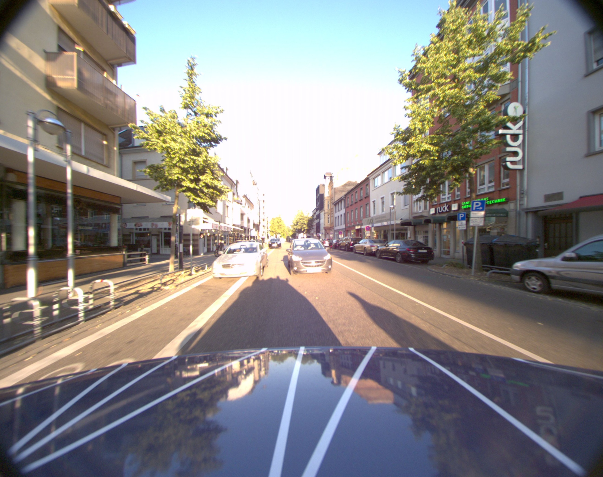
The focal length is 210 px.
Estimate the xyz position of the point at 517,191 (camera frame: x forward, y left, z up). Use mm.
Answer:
(10340, -10509, 2410)

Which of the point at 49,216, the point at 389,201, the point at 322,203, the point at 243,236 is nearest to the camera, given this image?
the point at 49,216

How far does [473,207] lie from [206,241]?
22959 millimetres

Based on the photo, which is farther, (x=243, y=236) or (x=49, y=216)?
(x=243, y=236)

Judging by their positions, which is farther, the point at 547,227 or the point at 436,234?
the point at 436,234

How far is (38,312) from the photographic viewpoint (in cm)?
481

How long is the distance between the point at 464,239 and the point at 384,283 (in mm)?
9703

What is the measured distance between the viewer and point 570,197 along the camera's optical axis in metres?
8.49

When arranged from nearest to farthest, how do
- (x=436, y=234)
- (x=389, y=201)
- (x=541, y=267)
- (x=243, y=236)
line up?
1. (x=541, y=267)
2. (x=436, y=234)
3. (x=389, y=201)
4. (x=243, y=236)

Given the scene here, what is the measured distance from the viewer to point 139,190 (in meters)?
9.67

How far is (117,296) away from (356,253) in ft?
60.8

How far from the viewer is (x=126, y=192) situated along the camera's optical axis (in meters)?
9.32

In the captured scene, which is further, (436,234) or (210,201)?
(436,234)

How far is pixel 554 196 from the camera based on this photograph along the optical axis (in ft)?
29.6

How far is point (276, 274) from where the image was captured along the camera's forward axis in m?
9.67

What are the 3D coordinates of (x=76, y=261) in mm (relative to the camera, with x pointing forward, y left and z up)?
(8486, 9064, -832)

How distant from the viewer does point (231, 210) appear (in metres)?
33.3

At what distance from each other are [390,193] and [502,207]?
1249cm

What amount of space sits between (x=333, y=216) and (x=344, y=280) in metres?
44.7

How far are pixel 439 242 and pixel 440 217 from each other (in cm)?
184

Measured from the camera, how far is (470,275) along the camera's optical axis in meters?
8.91

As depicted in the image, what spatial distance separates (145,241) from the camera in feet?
69.6

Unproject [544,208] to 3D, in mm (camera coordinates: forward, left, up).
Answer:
(9348, -10670, 1443)
